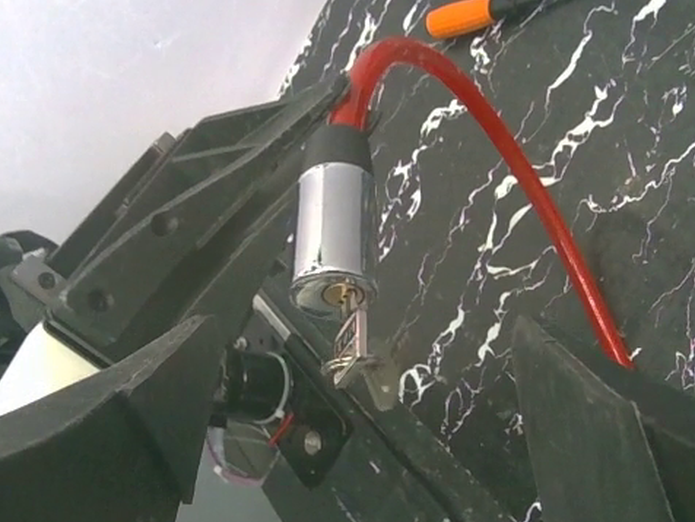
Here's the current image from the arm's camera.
The chrome cylinder is located 1.4 inches from the end effector's fingertips.
